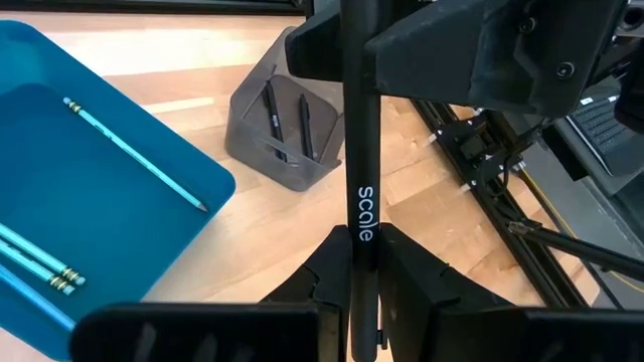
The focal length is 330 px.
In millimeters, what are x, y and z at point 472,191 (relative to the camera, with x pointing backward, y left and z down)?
(-590, -268, 13)

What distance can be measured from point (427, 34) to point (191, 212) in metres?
0.33

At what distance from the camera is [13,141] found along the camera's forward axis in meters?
0.31

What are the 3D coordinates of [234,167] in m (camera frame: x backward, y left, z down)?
(-0.402, 0.111, -0.021)

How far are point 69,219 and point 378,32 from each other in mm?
339

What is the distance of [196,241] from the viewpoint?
0.34 m

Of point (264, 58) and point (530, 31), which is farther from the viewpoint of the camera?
point (264, 58)

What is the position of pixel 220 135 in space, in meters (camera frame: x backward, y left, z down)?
(-0.412, 0.132, -0.062)

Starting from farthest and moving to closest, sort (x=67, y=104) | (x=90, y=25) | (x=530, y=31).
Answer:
(x=90, y=25), (x=67, y=104), (x=530, y=31)

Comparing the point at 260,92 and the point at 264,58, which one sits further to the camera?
the point at 260,92

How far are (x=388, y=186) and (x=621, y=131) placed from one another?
710 millimetres

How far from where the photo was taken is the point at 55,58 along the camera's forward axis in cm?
30.8

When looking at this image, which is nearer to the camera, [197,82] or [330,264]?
[330,264]

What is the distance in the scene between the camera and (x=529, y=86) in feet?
0.36

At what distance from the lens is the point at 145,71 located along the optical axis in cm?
40.4

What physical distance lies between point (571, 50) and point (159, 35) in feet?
1.57

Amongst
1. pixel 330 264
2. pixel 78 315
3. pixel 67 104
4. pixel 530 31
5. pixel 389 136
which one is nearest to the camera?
pixel 330 264

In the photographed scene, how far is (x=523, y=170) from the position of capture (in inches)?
27.91

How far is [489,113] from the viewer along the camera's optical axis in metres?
0.54

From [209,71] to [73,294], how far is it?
30.9 centimetres

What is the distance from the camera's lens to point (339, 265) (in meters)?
0.07

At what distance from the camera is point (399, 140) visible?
1.861ft

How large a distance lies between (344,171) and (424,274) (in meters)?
0.41
